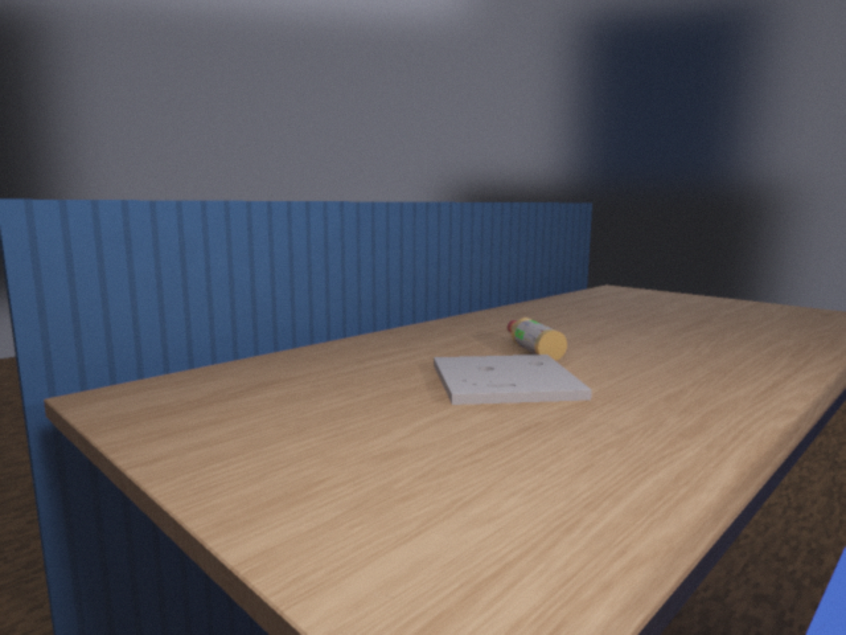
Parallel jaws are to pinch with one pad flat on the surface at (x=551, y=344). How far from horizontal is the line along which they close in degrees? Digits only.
0
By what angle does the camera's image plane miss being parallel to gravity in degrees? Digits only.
11
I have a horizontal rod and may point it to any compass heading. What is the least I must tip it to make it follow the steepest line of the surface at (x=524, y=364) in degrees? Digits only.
1
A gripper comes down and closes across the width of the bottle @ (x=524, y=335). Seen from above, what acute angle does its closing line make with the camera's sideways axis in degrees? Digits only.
15
